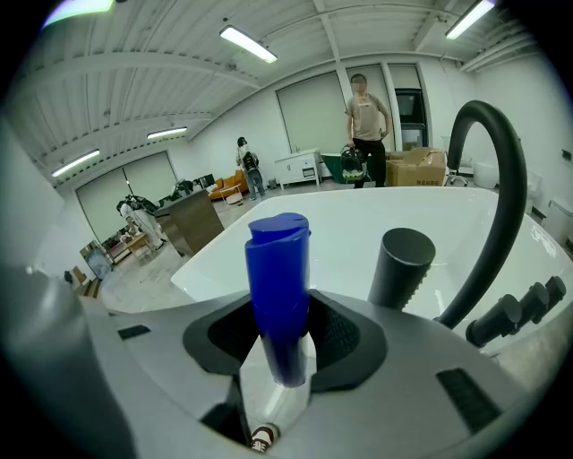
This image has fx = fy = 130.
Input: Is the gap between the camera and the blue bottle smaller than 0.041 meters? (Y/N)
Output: N
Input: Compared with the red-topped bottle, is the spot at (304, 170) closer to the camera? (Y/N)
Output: I don't see a red-topped bottle.
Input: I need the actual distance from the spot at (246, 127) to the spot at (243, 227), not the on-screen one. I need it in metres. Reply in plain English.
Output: Just about 4.2 meters.
